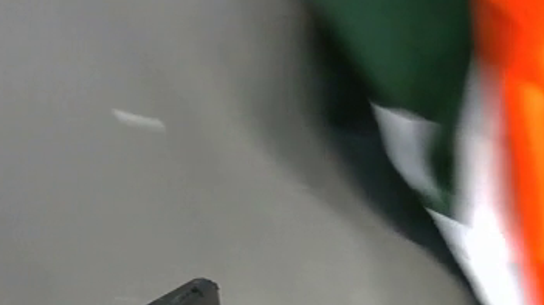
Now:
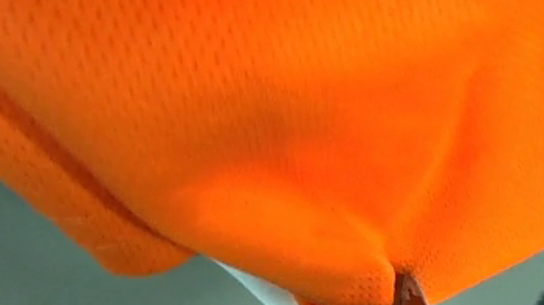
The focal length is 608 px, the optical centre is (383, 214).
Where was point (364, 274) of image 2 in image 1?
moved
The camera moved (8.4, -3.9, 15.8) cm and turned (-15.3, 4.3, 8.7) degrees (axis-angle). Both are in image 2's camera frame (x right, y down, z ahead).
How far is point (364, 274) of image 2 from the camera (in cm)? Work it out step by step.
Same point in image 1: it moved, so can't triangulate
Depth by eye ≈ 12.0 cm
